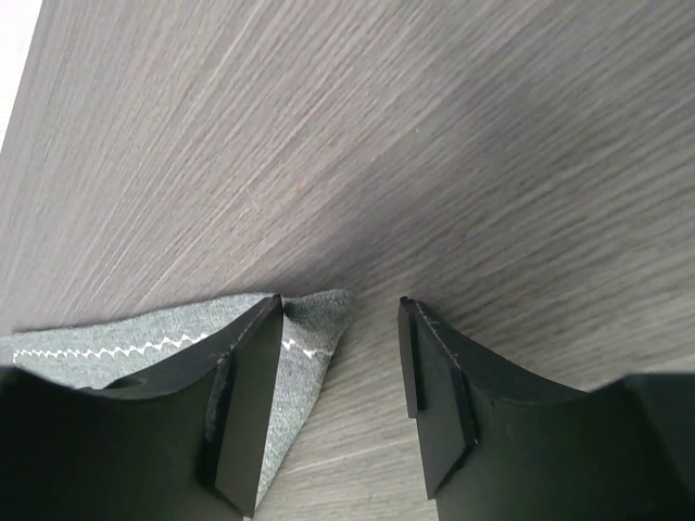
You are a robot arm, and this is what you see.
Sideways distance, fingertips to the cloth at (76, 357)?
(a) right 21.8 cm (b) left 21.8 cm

b

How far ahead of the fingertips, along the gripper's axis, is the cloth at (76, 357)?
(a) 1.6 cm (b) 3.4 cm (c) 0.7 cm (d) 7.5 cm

d

